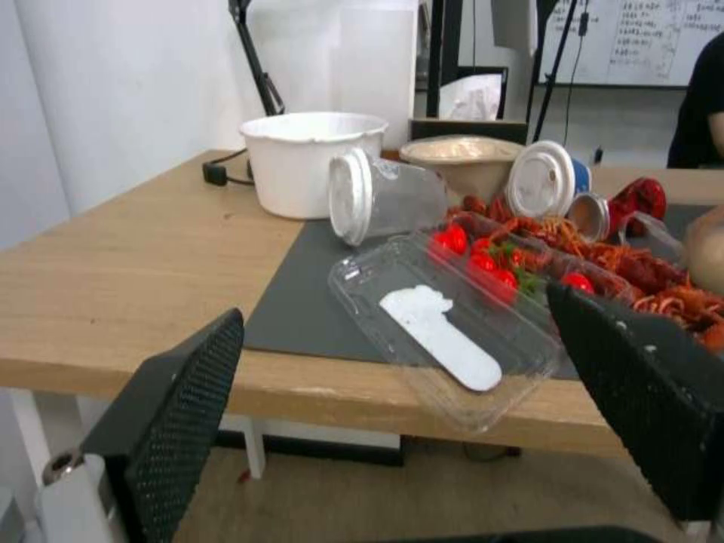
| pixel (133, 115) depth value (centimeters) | 86.4 |
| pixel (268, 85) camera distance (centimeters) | 69.4 |
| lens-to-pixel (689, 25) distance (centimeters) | 222.2 |
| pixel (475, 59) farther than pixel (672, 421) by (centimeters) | 243.7 |
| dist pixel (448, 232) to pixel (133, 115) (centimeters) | 83.9 |
